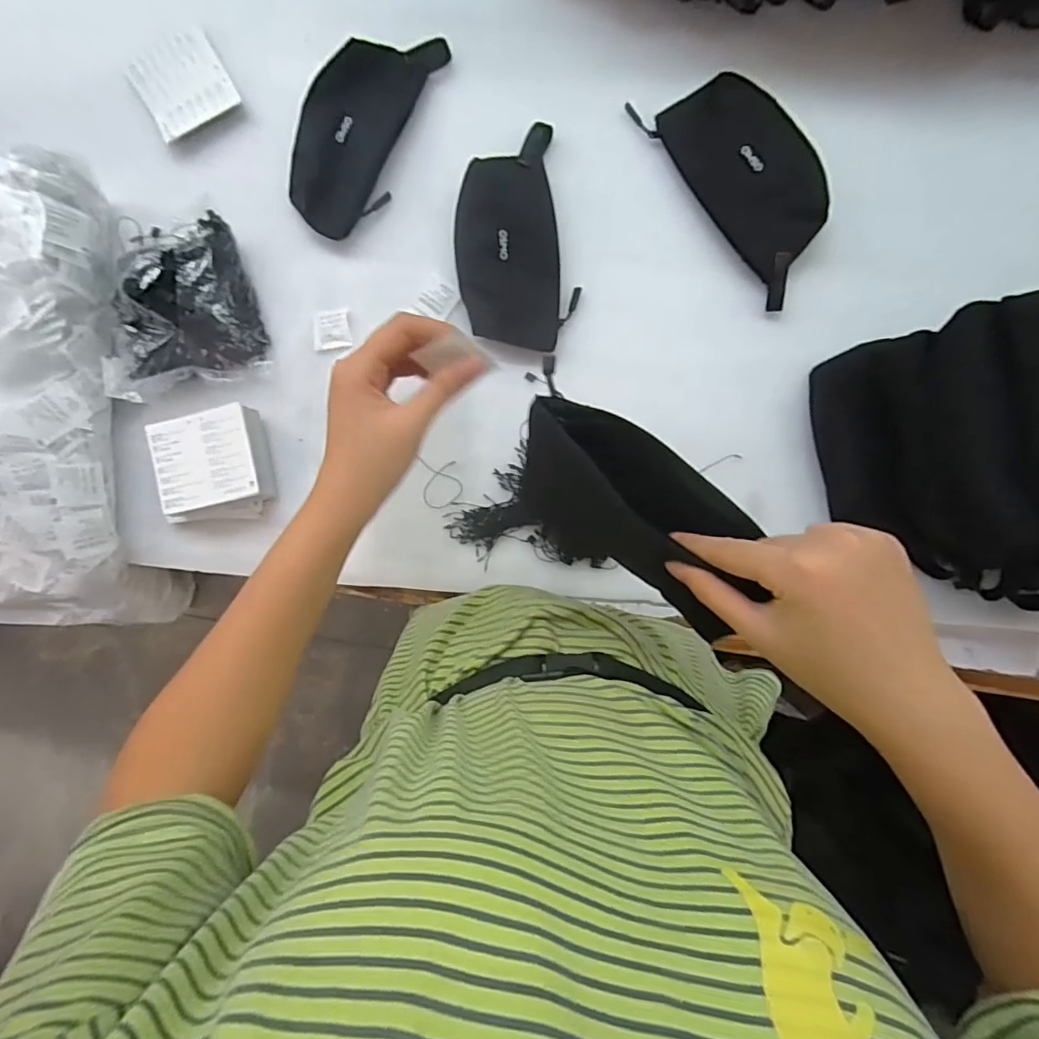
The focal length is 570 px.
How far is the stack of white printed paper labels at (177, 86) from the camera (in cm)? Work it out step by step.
Opposite edges: (162, 41), (208, 124)
Real size ≈ 9.9 cm
Size in pixels = √((208 − 162)² + (124 − 41)²) = 95 px
Depth = focal length × real size / size in pixels = 570 × 9.9 / 95 = 59.4 cm
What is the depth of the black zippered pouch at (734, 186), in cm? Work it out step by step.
Opposite edges: (626, 102), (774, 311)
Real size ≈ 24.1 cm
Size in pixels = √((774 − 626)² + (311 − 102)²) = 256 px
Depth = focal length × real size / size in pixels = 570 × 24.1 / 256 = 53.7 cm
